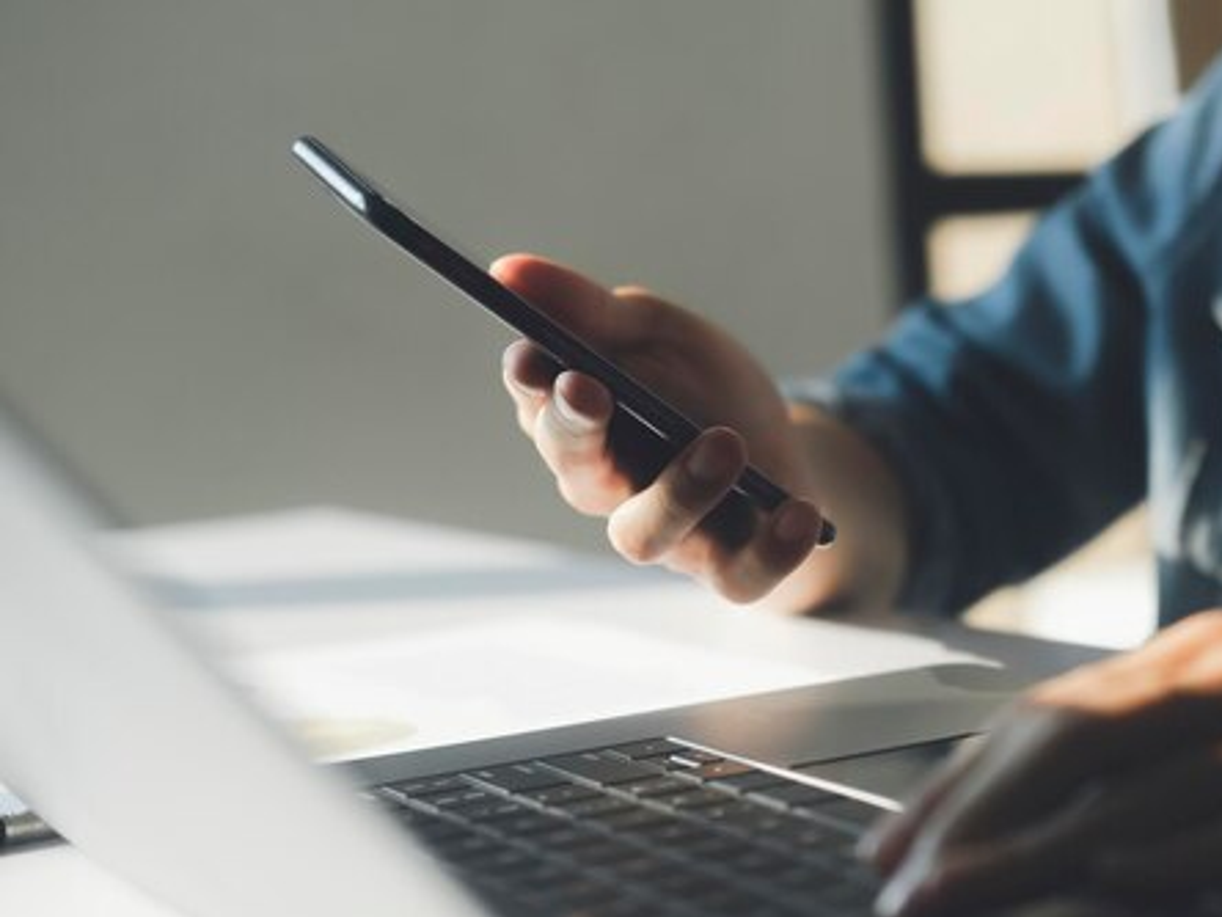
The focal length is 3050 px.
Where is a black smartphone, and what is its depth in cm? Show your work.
Position in the image: (538, 329)
Edges: (295, 141), (829, 543)
Span in the image = sqrt((829 - 295)^2 + (543 - 141)^2) = 668 px
Actual span: about 16.1 cm
Distance from the camera = focal length * actual span / span in the image = 3050 * 16.1 / 668 = 73.5 cm
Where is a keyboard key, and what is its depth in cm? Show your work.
Position in the image: (604, 769)
Edges: (546, 761), (661, 772)
Span in the image = sqrt((661 - 546)^2 + (772 - 761)^2) = 116 px
Actual span: about 2.5 cm
Distance from the camera = focal length * actual span / span in the image = 3050 * 2.5 / 116 = 65.7 cm
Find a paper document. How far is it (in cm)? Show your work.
Position in the image: (513, 678)
Edges: (243, 684), (948, 656)
Span in the image = sqrt((948 - 243)^2 + (684 - 656)^2) = 706 px
Actual span: about 19.0 cm
Distance from the camera = focal length * actual span / span in the image = 3050 * 19.0 / 706 = 82.1 cm
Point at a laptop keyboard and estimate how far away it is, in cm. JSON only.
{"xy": [708, 893], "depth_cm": 55.0}
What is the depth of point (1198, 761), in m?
0.54
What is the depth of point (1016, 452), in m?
1.07
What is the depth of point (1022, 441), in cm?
106.9
